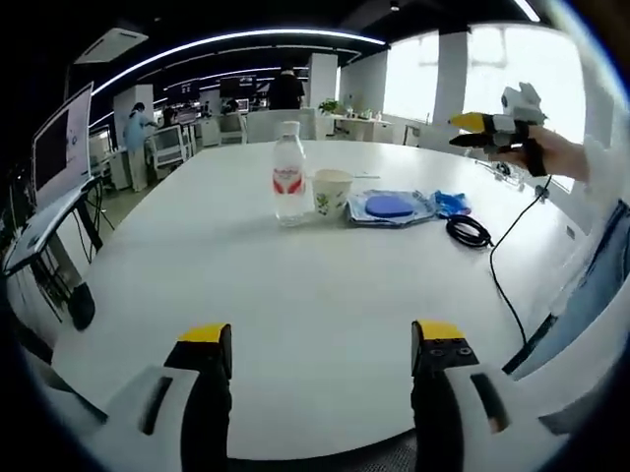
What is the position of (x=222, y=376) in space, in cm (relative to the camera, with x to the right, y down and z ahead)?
(-4.2, 6.1, 6.6)

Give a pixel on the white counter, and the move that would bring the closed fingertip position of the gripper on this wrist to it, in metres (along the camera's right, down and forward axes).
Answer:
(295, 295), offset (-0.028, 0.024, 0.119)

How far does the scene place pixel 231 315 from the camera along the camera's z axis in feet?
0.69

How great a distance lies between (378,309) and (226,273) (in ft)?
0.67

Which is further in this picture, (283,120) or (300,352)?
(283,120)

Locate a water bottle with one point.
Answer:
(288,173)

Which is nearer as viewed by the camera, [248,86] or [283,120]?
[283,120]

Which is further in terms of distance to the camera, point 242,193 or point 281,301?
point 242,193

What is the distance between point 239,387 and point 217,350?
4.59 inches

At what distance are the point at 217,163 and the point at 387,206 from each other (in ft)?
2.15

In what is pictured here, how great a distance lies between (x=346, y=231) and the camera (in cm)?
35.7

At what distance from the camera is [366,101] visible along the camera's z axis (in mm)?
4420

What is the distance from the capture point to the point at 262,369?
0.536ft

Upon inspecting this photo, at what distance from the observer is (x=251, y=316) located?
213 millimetres

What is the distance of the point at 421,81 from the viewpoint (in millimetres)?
2561

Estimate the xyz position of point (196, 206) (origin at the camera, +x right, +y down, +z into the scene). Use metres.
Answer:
(-0.289, -0.062, 0.417)

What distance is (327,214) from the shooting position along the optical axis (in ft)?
1.21

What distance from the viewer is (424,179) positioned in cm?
63.4

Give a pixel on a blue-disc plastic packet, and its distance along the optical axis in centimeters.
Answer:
[391,207], 40.9 centimeters

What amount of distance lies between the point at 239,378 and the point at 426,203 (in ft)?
1.52
